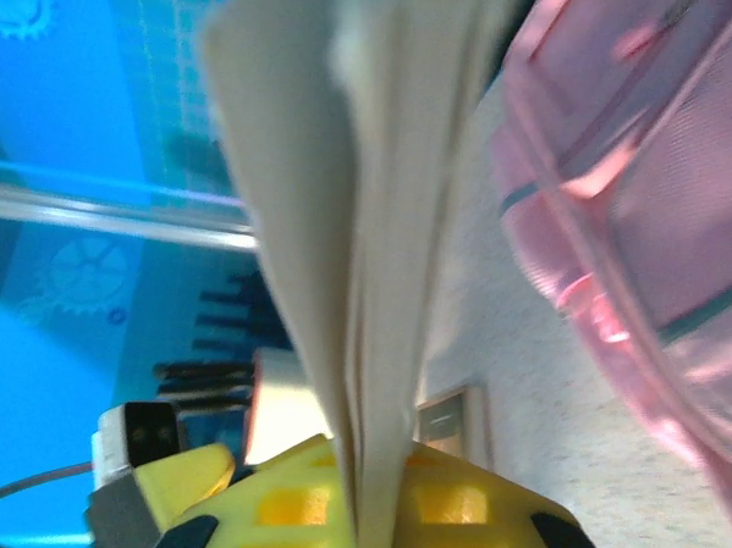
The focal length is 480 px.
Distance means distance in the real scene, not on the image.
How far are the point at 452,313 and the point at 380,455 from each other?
0.487m

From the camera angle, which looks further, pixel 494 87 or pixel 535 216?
pixel 494 87

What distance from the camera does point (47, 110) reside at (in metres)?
0.626

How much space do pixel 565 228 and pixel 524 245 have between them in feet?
0.160

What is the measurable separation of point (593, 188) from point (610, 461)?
17.2 centimetres

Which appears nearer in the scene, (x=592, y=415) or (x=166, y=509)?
(x=166, y=509)

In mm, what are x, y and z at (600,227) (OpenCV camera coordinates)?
(128, -25, 260)

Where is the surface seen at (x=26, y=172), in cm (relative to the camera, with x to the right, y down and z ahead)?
(-53.8, -16.1, 75.4)

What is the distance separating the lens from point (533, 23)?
341mm

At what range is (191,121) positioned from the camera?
0.642 m

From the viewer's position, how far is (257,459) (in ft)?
1.908

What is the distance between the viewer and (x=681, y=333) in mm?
185

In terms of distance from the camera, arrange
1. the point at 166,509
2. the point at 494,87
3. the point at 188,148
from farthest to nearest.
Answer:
1. the point at 188,148
2. the point at 494,87
3. the point at 166,509

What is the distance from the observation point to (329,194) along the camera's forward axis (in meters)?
0.068

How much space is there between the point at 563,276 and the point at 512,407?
0.157 metres

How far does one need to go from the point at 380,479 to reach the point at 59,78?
687 millimetres

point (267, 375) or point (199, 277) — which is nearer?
point (267, 375)

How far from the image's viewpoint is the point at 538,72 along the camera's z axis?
1.093 ft

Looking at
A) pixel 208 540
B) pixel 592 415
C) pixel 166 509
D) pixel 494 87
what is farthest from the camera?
pixel 494 87

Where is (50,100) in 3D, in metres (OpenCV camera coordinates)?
(-0.403, -0.221, 0.610)

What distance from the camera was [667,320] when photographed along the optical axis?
0.632 ft

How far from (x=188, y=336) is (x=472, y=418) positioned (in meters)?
0.551

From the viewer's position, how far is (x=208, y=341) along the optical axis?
822 mm
